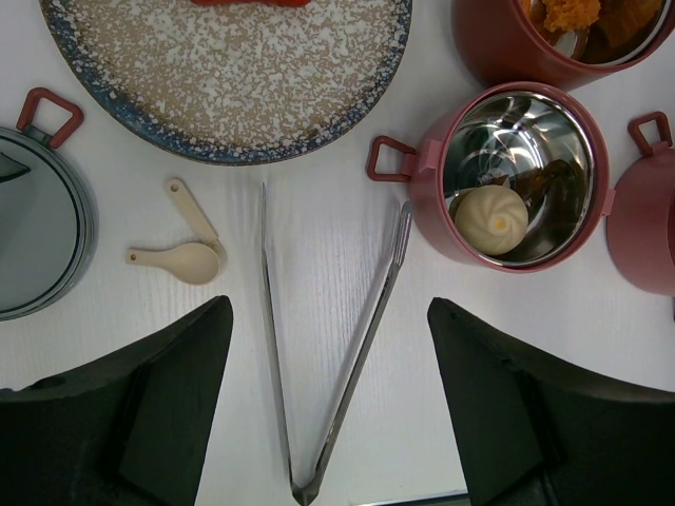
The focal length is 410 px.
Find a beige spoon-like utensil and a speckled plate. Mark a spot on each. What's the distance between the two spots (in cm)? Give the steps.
Beige spoon-like utensil: pixel (193, 263), depth ≈ 32.6 cm
Speckled plate: pixel (245, 83), depth ≈ 32.2 cm
Difference across the image ≈ 14.7 cm
Depth difference = 32.6 - 32.2 = 0.4 cm
Total distance = √(difference across the image² + depth difference²) = √(14.7² + 0.4²) = 14.7 cm
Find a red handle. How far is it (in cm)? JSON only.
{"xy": [38, 94], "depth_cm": 30.1}
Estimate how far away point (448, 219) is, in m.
0.299
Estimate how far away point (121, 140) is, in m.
0.317
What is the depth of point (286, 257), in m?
0.346
